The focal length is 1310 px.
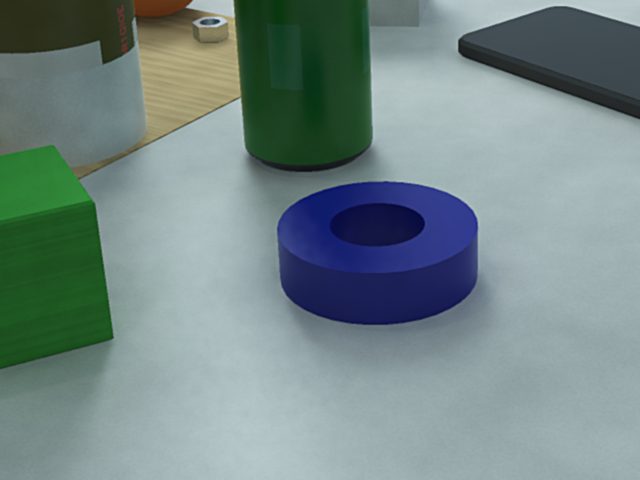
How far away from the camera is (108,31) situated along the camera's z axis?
0.52 meters

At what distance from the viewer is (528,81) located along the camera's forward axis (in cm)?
60.0

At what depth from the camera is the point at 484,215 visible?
482mm

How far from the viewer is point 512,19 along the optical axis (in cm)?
65.3

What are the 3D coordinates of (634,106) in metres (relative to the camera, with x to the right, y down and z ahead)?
(0.133, -0.056, 0.553)

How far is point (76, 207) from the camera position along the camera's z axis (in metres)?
0.39

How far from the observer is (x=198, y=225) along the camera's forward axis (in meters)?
0.49

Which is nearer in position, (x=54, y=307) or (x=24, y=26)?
(x=54, y=307)

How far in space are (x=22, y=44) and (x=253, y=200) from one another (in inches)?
4.28

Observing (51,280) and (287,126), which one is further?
(287,126)

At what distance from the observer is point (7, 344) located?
401 mm

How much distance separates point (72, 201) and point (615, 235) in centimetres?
19.3

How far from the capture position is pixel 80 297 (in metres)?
0.41

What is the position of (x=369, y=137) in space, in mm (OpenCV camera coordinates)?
(20, -41, 530)

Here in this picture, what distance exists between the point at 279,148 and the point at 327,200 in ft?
0.22

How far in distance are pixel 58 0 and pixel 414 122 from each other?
0.16 meters

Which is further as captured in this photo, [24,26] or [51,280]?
[24,26]
